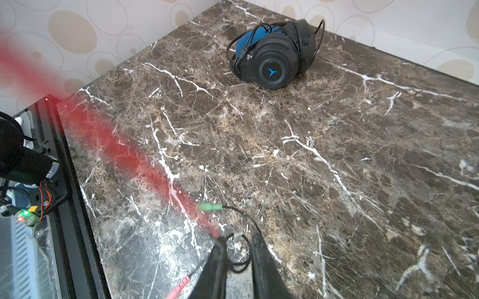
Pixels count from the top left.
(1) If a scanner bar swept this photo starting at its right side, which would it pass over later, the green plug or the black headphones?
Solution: The green plug.
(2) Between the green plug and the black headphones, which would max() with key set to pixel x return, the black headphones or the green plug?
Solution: The black headphones.
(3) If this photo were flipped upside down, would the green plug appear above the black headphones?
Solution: Yes.
